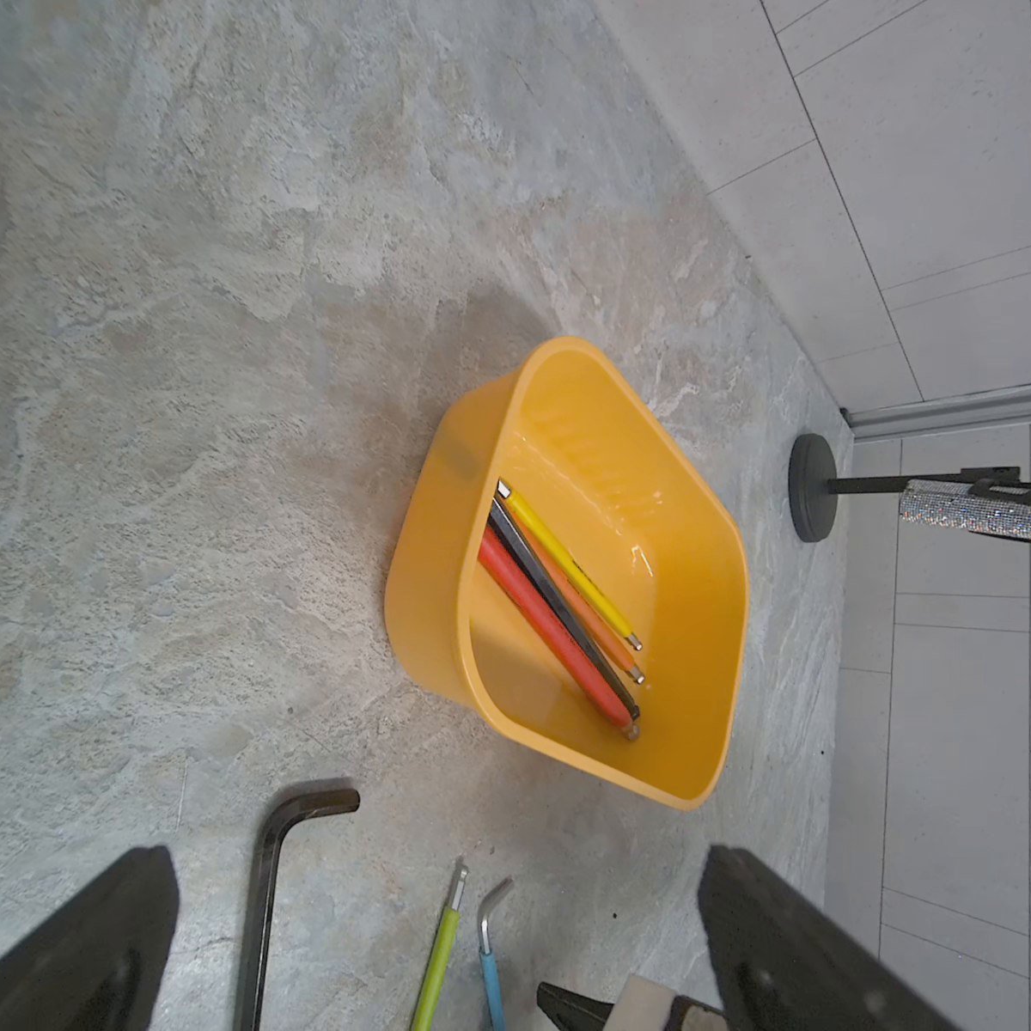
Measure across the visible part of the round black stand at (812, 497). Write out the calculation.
Real size ≈ 10.9 cm
Edges: (812, 434), (812, 541)
Apparent size = 541 - 434 = 107 px
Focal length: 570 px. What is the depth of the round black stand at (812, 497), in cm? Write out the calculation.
Distance from the camera = focal length · real size / apparent size = 570 · 10.9 / 107 = 58.1 cm
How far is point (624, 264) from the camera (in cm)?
39.2
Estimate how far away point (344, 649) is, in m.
0.240
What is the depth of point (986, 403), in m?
0.684
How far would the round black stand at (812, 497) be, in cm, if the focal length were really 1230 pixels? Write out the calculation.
Distance from the camera = focal length · real size / apparent size = 1230 · 10.9 / 107 = 125.3 cm
